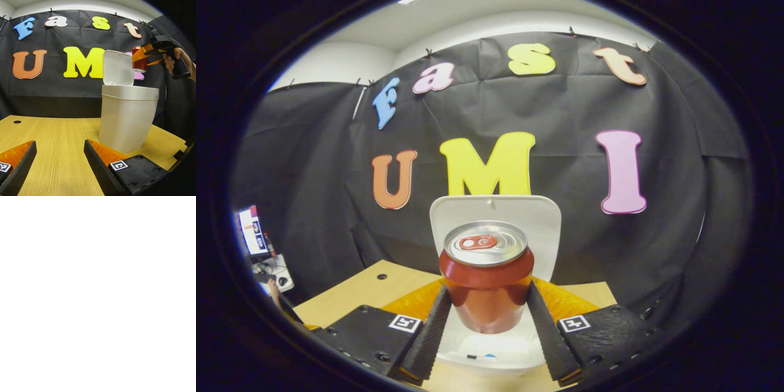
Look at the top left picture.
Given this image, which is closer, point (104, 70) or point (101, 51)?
point (104, 70)

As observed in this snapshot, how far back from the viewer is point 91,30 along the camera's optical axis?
0.740 meters

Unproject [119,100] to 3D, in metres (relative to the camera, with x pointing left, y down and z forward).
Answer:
(-0.068, 0.008, 0.306)

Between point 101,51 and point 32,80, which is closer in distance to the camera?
point 32,80

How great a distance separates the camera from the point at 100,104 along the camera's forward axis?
2.571 ft

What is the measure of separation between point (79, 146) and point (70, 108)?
1.336ft

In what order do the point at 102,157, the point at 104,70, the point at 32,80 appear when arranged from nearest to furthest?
the point at 102,157 → the point at 104,70 → the point at 32,80

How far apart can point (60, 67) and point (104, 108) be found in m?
0.500

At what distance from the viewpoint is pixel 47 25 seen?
607 mm

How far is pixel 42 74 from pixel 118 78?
1.736 ft

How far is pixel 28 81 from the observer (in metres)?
0.587

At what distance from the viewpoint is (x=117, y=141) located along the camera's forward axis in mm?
315

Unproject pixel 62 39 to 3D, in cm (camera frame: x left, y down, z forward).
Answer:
(23.7, -55.3, 66.5)

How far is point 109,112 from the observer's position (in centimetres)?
36.6

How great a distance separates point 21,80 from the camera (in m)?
0.565

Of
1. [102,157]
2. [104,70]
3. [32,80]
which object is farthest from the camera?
[32,80]

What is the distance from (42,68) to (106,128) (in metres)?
0.629

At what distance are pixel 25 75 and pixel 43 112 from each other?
349mm

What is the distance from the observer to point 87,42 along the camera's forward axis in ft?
2.380

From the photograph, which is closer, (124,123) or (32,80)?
(124,123)

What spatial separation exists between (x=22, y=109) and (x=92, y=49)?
2.531 ft

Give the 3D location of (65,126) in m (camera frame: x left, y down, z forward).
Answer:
(0.183, 0.189, 0.539)

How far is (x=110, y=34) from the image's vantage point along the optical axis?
79.4 cm
